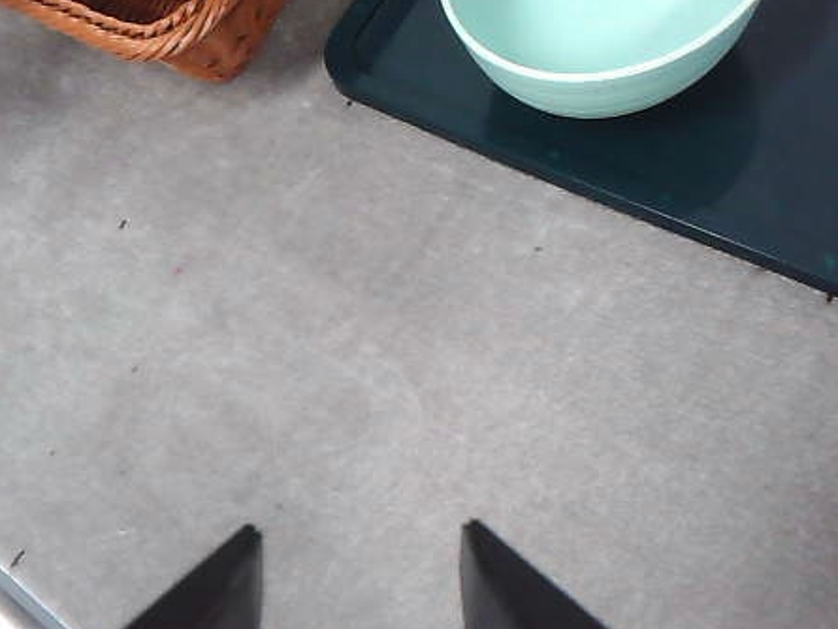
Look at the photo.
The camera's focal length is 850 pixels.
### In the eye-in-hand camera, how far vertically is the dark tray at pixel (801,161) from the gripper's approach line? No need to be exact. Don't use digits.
up one inch

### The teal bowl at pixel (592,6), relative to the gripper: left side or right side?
right

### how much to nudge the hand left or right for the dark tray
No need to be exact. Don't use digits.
right six inches

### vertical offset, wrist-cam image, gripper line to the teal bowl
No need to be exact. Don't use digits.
up three inches

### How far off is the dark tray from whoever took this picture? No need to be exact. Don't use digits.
twelve inches

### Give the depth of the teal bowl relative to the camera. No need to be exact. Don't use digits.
fourteen inches

